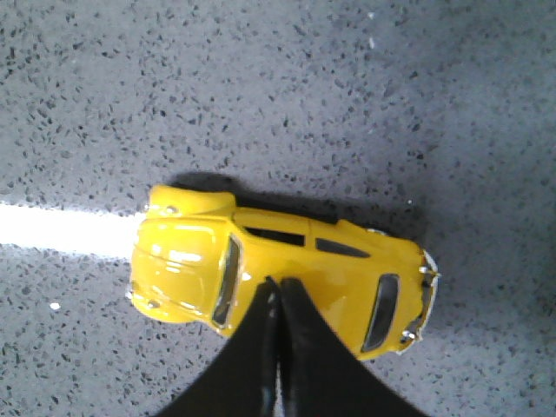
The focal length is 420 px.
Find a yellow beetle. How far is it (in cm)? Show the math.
Pixel: (205, 249)
Endpoints: (136, 243), (430, 311)
Span in the image = sqrt((430 - 136)**2 + (311 - 243)**2) = 302 px
Physical span ~ 10.1 cm
Depth = focal length * physical span / span in the image = 420 * 10.1 / 302 = 14.0 cm
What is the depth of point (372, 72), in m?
0.155
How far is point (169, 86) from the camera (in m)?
0.155
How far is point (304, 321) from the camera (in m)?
0.092
